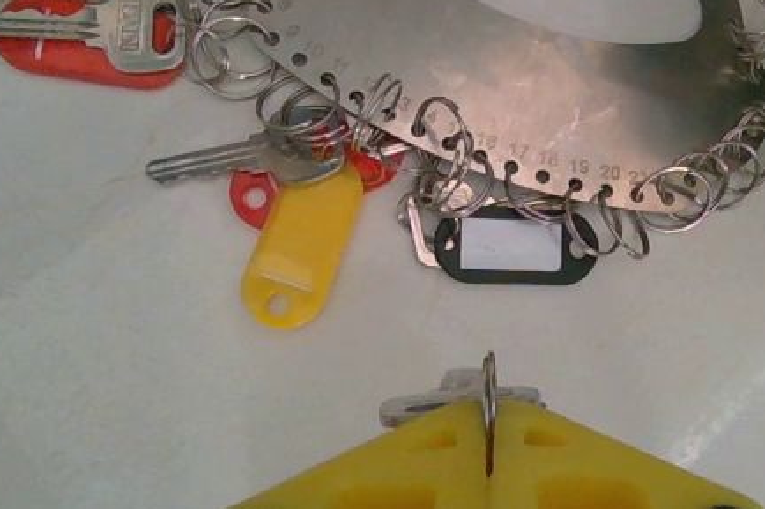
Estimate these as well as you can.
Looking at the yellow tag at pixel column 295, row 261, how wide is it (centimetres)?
approx. 2.1 cm
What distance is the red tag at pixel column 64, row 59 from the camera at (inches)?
approx. 7.1 in
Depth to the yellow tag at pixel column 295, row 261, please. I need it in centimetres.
approx. 18.1 cm
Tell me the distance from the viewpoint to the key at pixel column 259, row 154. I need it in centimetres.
approx. 18.6 cm
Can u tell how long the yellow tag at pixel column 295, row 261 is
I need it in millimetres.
approx. 40 mm
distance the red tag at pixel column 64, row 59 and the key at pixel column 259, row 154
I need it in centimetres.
approx. 5.7 cm
